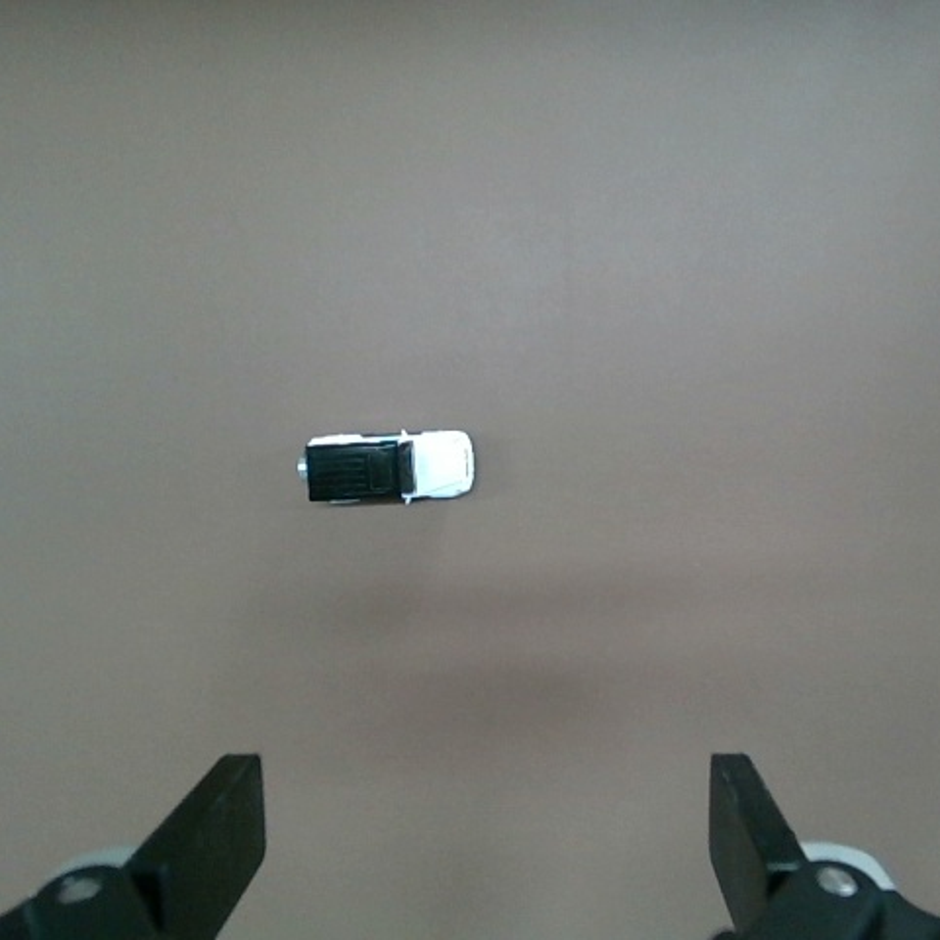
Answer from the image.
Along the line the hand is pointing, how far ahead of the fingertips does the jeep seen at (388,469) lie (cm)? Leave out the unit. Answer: 41.3
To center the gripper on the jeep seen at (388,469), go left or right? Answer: left
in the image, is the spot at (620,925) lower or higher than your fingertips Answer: lower
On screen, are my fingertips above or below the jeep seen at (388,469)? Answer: below
